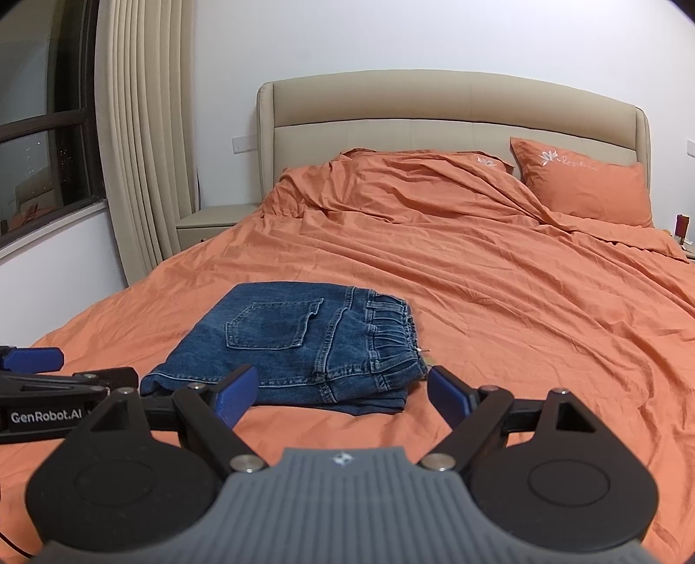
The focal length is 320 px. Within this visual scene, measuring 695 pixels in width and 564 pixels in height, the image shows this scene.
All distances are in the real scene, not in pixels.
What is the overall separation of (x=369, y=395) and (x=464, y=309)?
0.836 ft

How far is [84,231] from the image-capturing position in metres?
1.048

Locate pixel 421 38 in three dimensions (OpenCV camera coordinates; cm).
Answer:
(34.0, -115.8, 111.4)

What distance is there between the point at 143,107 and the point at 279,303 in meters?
1.305

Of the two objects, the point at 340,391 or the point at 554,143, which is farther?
the point at 554,143

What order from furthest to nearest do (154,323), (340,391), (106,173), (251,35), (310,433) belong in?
(251,35)
(106,173)
(154,323)
(340,391)
(310,433)

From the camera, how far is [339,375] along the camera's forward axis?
36.1 centimetres

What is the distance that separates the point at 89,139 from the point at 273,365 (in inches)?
61.12

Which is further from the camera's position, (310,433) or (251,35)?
(251,35)

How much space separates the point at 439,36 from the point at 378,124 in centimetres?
55.3

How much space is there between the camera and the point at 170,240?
4.663 ft

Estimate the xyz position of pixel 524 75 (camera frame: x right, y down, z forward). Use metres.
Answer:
(0.806, -0.987, 1.063)

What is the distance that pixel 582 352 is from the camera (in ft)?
1.279

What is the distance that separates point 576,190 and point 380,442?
116.4 centimetres

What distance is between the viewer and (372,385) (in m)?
0.355

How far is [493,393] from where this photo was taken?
0.086 m

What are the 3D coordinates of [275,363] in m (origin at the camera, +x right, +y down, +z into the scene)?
(-0.086, 0.086, 0.384)

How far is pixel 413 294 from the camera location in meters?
0.575

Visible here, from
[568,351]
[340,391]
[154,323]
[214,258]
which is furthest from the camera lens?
[214,258]

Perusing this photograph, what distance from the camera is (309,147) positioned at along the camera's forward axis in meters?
1.364

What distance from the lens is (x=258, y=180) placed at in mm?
1633

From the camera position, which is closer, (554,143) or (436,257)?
(436,257)

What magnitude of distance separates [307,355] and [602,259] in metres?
0.764
